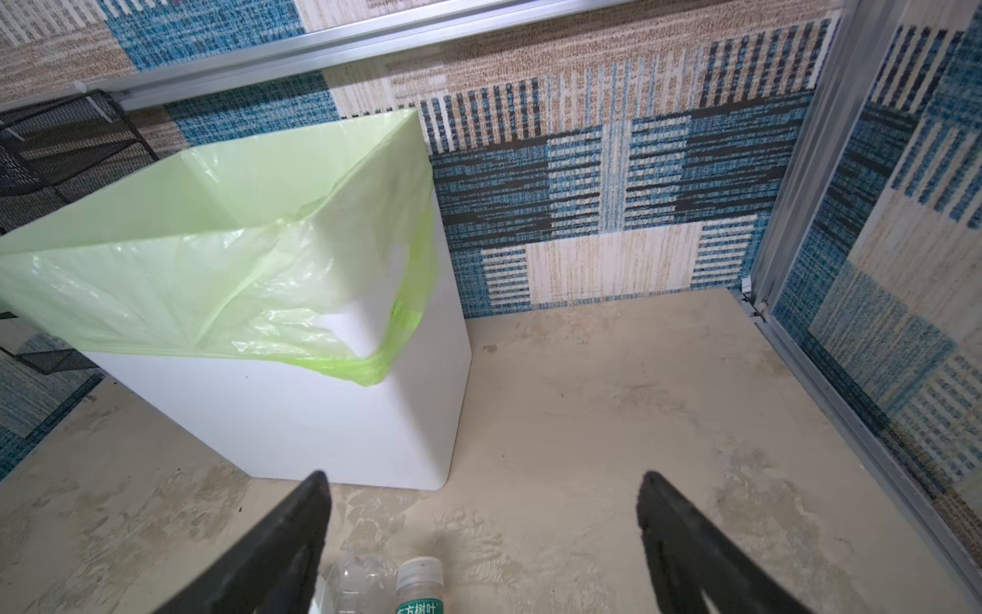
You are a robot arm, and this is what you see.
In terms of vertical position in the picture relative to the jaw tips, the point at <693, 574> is further down.
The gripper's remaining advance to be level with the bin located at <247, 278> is 0.126m.
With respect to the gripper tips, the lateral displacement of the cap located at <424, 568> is 0.051m to the left.
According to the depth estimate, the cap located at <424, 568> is 0.301m from the camera.
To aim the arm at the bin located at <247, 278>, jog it 0.137m to the left and 0.009m up.
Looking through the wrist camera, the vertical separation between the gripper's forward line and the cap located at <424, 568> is 0.241m down.
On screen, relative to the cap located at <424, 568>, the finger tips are higher.
